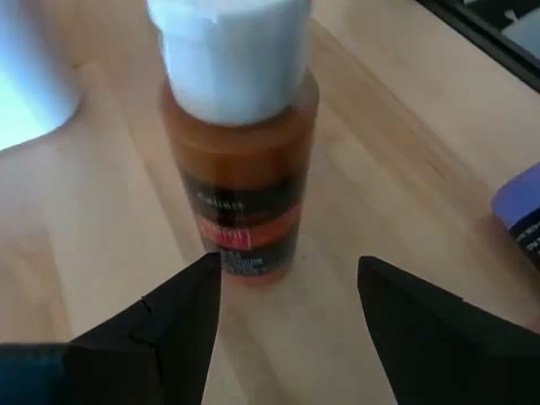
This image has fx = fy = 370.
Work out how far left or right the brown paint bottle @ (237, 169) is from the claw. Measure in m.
Looks like 0.014 meters to the left.
